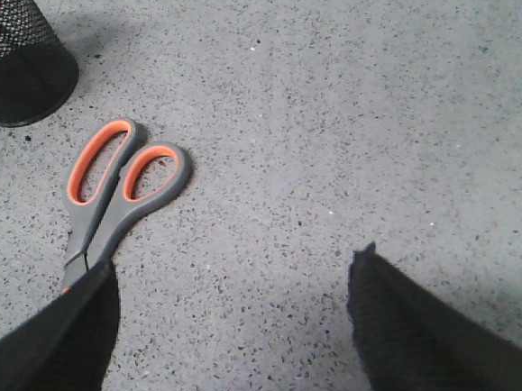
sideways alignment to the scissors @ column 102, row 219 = 8.1 cm left
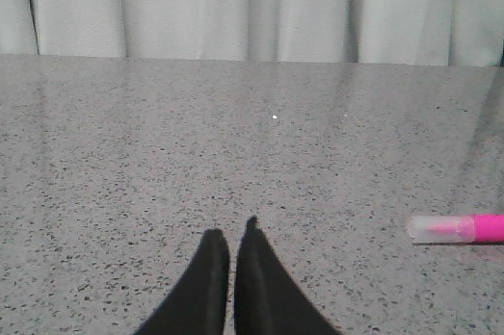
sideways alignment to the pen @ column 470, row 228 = 13.6 cm right
